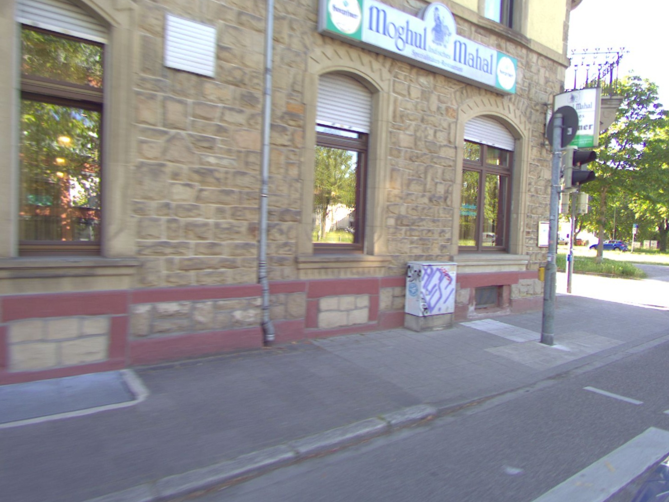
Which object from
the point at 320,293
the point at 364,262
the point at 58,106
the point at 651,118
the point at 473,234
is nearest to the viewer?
the point at 58,106

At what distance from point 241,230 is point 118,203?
137cm

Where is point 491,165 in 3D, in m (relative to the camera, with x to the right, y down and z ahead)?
(2.96, -1.56, 8.58)

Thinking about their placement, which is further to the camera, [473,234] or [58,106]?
[473,234]

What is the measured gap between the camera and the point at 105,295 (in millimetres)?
4352

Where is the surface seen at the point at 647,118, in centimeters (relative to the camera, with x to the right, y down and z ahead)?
(1363, -555, 2006)

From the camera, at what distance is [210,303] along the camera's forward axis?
16.5 ft

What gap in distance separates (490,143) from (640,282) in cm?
1101

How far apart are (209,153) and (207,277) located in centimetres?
134

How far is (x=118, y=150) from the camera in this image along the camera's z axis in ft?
14.5

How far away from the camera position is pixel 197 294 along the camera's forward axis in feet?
16.2

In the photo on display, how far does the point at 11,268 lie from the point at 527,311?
8279 millimetres

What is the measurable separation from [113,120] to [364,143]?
3.54 metres

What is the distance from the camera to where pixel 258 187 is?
17.6 ft

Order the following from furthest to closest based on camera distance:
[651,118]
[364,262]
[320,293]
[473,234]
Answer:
[651,118]
[473,234]
[364,262]
[320,293]

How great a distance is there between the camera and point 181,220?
484 cm

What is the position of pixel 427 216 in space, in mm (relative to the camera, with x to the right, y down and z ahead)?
(1497, -531, 7323)

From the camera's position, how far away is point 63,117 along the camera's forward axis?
4605 millimetres

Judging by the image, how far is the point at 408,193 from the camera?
7.04 metres

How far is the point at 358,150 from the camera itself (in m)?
6.98

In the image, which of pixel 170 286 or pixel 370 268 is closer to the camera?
pixel 170 286

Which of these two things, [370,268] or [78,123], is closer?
[78,123]

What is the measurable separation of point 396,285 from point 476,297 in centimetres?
239
